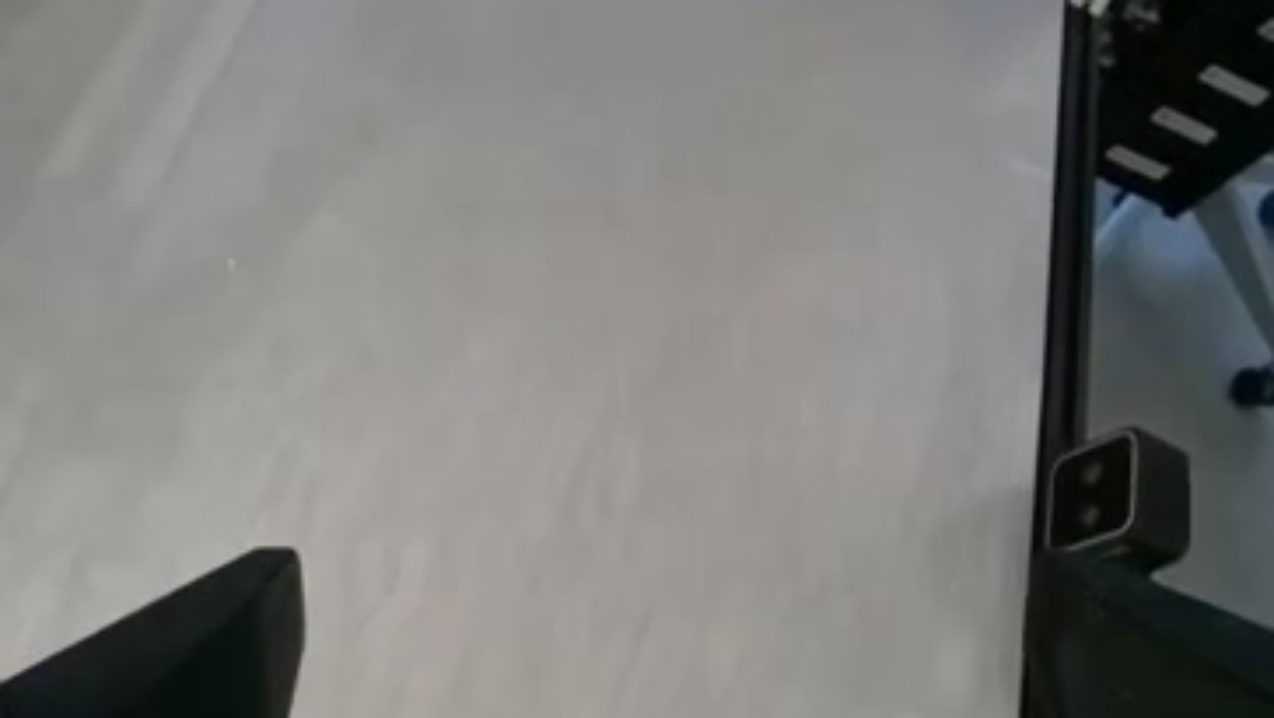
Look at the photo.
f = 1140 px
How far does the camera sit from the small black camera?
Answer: About 410 millimetres.
